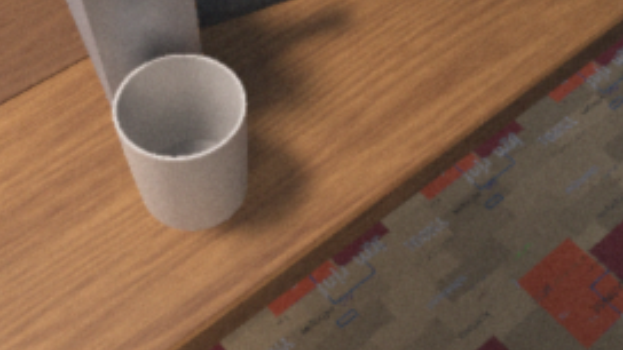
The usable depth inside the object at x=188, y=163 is 5.3 centimetres.
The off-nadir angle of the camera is 32°.
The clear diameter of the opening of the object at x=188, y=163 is 4.6 centimetres.
